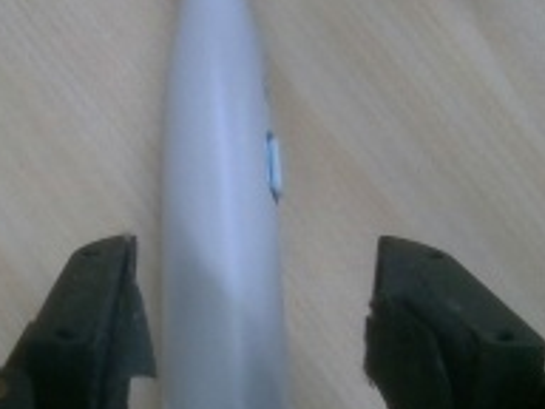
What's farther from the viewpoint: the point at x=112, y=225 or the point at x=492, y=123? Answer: the point at x=492, y=123
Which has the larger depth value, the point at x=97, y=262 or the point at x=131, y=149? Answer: the point at x=131, y=149
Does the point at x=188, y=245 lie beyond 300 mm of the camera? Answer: no
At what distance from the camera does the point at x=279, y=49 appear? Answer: 162 mm
